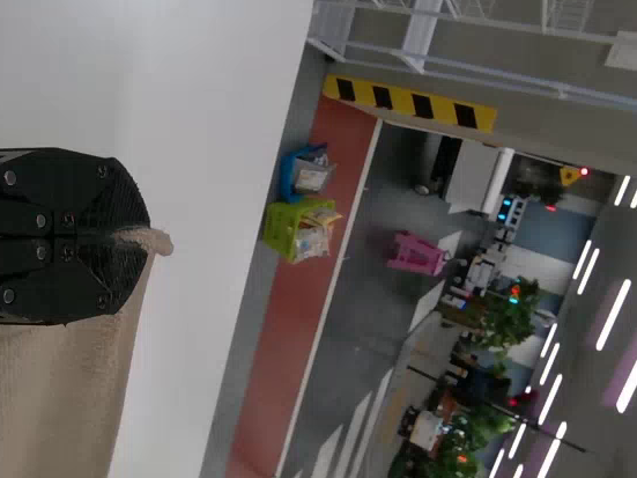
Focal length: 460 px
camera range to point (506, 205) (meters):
8.26
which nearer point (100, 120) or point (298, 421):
point (100, 120)
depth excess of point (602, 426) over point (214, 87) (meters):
5.55
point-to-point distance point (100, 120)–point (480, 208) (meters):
4.04
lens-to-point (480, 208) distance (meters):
4.02
